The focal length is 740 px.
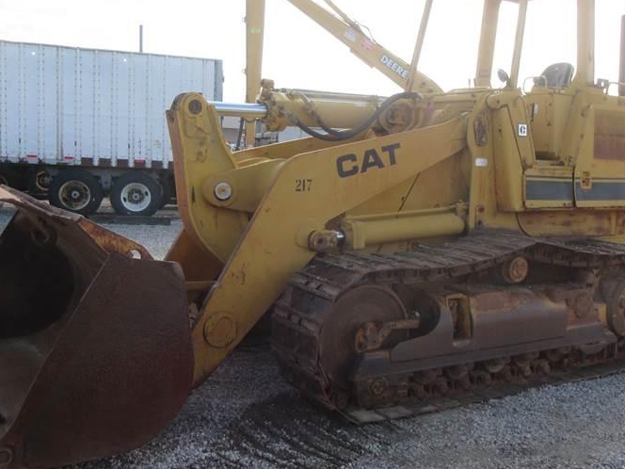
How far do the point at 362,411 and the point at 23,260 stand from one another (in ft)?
8.58

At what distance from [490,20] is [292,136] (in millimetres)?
13137

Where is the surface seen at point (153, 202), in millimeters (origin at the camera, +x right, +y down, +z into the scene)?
(-3468, -714, 16370)

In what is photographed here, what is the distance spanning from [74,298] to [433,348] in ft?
8.07

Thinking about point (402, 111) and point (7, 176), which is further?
point (7, 176)

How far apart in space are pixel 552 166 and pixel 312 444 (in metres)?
2.96

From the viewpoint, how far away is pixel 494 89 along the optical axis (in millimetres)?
5578

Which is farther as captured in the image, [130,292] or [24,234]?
[24,234]

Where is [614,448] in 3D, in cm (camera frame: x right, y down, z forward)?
(177, 125, 423)

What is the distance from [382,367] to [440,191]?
5.18ft

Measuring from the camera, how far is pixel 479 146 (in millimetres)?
5405

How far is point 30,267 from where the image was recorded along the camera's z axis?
529 cm

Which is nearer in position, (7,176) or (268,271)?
(268,271)

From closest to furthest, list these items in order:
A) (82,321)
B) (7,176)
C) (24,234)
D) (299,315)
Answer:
1. (82,321)
2. (299,315)
3. (24,234)
4. (7,176)

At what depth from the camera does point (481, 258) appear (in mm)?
4829

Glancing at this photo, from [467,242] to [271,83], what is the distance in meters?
2.23

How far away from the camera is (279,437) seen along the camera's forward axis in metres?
4.28

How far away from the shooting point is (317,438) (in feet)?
14.0

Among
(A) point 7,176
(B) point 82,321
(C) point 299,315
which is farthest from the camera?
(A) point 7,176

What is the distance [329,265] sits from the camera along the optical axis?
15.2 ft

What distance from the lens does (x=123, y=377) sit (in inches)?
145

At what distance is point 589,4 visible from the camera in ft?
19.2

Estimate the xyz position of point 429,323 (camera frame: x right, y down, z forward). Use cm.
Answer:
(78, 59, 488)
